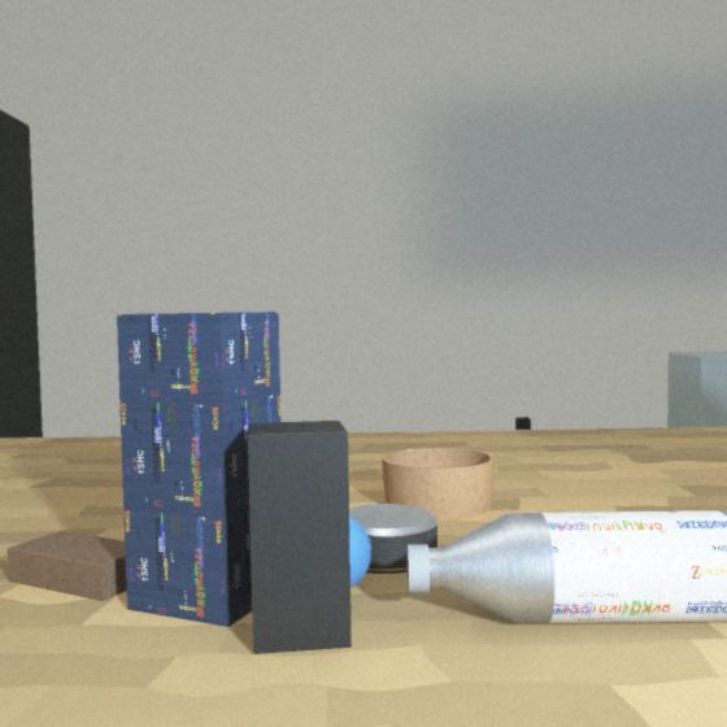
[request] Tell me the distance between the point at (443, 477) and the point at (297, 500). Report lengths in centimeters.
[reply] 30.9 centimetres.
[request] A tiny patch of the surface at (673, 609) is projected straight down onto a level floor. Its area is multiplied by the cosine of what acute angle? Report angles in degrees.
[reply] 59°.
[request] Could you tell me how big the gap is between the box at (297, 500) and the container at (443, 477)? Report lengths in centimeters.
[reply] 24.6 centimetres.
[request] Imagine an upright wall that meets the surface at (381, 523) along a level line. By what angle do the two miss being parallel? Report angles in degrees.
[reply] 89°.
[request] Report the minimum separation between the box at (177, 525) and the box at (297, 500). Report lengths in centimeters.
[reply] 1.1 centimetres.
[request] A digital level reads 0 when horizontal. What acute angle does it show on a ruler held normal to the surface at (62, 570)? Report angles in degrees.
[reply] 0°.
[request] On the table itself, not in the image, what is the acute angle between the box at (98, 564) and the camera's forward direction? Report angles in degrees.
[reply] 63°.
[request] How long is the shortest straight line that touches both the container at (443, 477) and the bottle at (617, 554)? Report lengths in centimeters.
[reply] 20.7 centimetres.
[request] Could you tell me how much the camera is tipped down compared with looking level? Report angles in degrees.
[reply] 4°.
